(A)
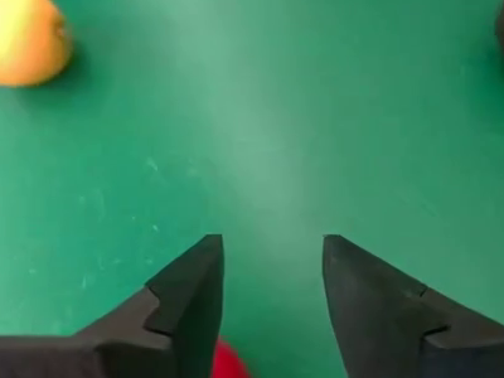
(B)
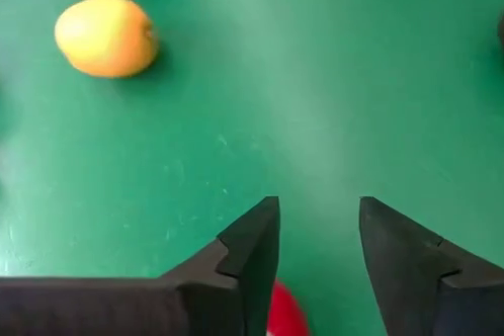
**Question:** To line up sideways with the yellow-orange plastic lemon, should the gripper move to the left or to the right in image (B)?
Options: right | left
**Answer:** left

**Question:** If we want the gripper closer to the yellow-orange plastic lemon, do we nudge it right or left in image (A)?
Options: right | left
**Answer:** left

